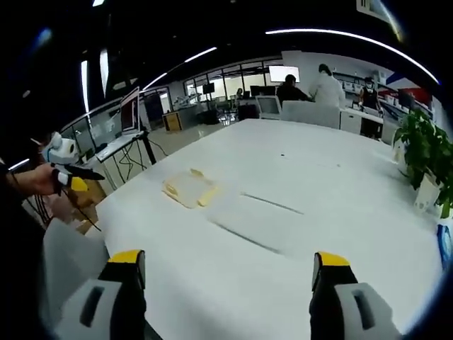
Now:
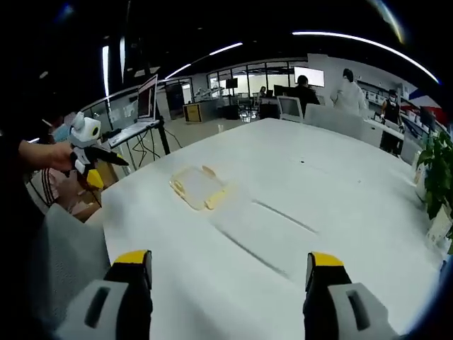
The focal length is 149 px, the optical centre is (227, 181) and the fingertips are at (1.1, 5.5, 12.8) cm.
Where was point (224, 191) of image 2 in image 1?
[214, 189]
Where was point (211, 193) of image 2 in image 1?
[202, 192]
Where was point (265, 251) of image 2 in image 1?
[259, 234]
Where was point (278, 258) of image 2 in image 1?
[271, 238]
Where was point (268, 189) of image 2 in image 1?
[254, 182]
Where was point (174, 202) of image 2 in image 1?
[168, 204]
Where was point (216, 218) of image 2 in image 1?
[210, 213]
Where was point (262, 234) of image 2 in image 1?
[254, 221]
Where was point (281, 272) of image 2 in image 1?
[275, 250]
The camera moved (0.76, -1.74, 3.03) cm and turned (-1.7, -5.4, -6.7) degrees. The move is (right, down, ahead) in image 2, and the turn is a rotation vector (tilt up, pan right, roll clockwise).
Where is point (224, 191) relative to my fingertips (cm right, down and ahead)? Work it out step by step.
Same point in image 1: (214, 189)
Lens distortion: small
With the camera's turn undone = (214, 189) rotated by (1.7, 5.4, 6.7) degrees = (227, 184)
Disparity in y = 184 − 191 = -7 px, too small to triangulate
Estimated depth ≈ 36.7 cm
Right of the camera = (x − centre x) × depth ÷ focal length = (224 − 227) × 36.7 ÷ 149 = -0.7 cm
Down from the camera = (y − centre y) × depth ÷ focal length = (191 − 181) × 36.7 ÷ 149 = 2.5 cm
From the fingertips = (right, down, depth) − fingertips = (-0.7, 2.5, 36.7) − (1.1, 5.5, 12.8) = (-1.8, -3.0, 23.9) cm
Between the fingers? no
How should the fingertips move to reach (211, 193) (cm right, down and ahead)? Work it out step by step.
Same point in image 1: (202, 192)
Lens distortion: small
With the camera's turn undone = (202, 192) rotated by (1.7, 5.4, 6.7) degrees = (215, 185)
Disparity in y = 185 − 193 = -8 px, too small to triangulate
Estimated depth ≈ 36.1 cm
Right of the camera ≈ -3.7 cm
Down from the camera ≈ 2.8 cm
From the fingertips = (right, down, depth) − fingertips = (-3.7, 2.8, 36.1) − (1.1, 5.5, 12.8) = (-4.8, -2.7, 23.3) cm
Between the fingers? no
